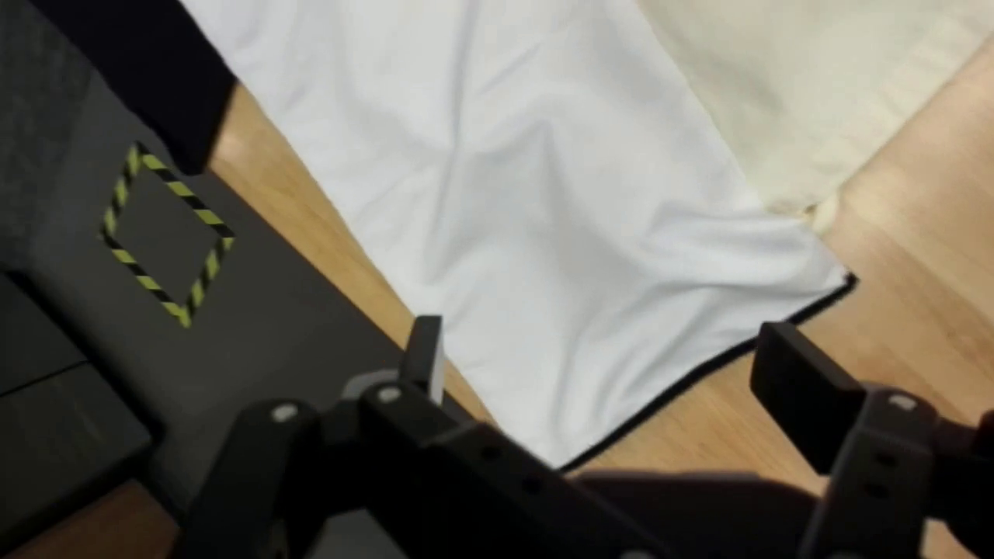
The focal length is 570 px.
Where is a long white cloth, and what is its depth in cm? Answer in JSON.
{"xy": [528, 195], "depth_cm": 43.5}
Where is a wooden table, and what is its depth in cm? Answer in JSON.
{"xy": [932, 203], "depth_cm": 34.4}
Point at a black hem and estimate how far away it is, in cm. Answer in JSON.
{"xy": [691, 376], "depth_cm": 41.9}
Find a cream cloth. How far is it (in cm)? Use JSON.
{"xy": [808, 93], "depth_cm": 34.4}
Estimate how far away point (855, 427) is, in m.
0.100
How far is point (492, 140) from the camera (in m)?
0.435
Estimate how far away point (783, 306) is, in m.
0.385
